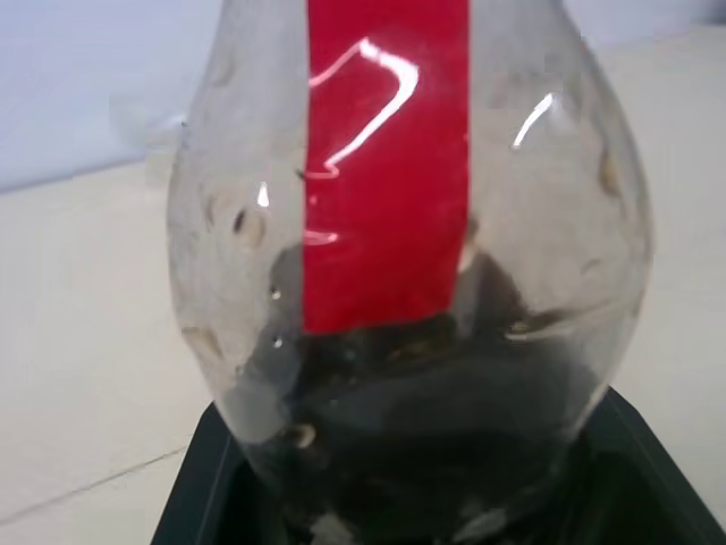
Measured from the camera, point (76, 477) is 16.7 centimeters away.
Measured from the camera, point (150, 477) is 16.3 centimeters away.
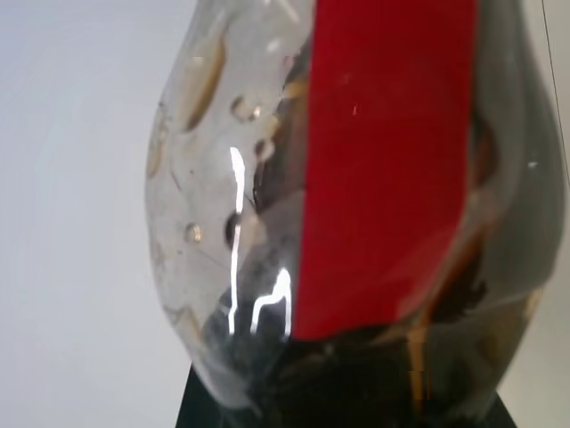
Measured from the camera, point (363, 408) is 5.7 centimeters away.
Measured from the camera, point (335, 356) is 8.1 centimeters away.
